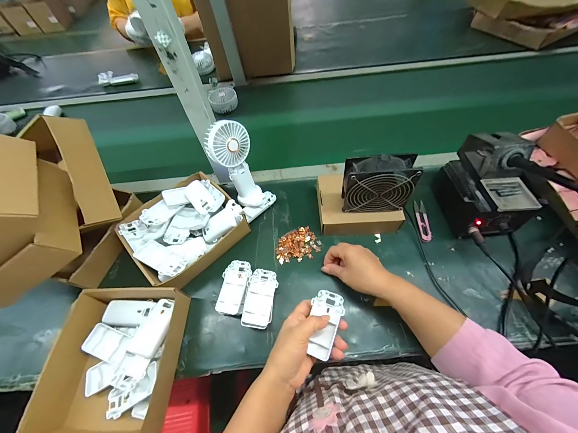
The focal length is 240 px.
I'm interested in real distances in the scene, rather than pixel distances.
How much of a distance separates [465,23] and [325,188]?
114.6 centimetres

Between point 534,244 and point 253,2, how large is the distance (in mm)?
915

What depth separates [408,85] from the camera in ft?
3.625

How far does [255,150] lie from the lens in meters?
0.805

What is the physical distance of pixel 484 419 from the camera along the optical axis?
0.222 meters

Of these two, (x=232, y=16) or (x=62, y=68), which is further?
(x=62, y=68)

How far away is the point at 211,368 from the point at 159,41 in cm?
51.9

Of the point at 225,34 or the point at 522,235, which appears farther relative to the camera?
the point at 225,34

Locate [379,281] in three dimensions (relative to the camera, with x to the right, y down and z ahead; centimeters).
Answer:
(14.4, 10.3, 38.8)

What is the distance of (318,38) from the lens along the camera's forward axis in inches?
41.36

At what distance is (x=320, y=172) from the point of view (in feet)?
2.008

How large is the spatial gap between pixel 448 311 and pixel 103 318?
583mm

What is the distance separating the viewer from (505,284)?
0.433 metres

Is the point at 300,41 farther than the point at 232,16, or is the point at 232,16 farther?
the point at 300,41

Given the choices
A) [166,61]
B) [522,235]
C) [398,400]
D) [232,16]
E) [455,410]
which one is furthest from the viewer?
[232,16]

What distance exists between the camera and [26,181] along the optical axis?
0.362m

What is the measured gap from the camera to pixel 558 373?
29.4cm

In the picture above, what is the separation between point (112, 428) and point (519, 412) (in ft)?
1.812

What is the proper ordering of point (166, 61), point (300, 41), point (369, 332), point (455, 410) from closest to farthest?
point (455, 410) → point (166, 61) → point (369, 332) → point (300, 41)

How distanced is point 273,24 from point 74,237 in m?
0.769

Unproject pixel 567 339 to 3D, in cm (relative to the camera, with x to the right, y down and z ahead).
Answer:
(45.6, 20.2, 39.8)

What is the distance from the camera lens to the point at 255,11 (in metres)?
0.715

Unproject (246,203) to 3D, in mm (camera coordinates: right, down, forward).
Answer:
(-99, -30, 565)
